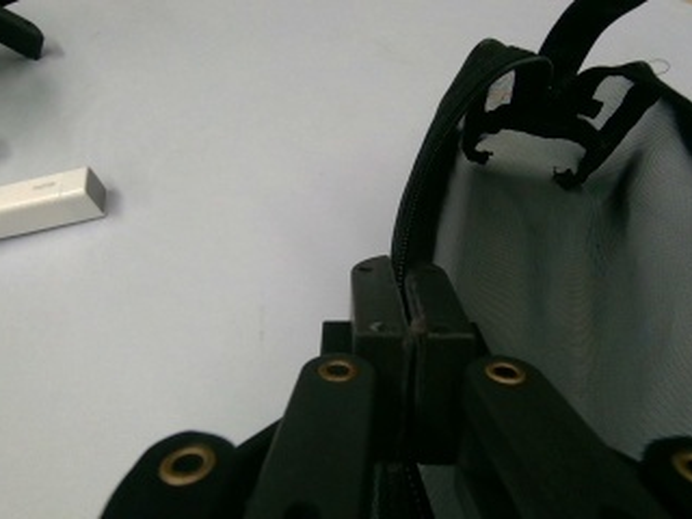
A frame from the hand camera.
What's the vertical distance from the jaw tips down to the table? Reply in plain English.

To bring its tips level with the table, the hand must descend 74mm.

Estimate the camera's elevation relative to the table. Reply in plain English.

The camera is 173mm above the table.

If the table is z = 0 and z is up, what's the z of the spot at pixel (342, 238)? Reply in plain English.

Relative to the table, the height of the spot at pixel (342, 238) is 0mm.

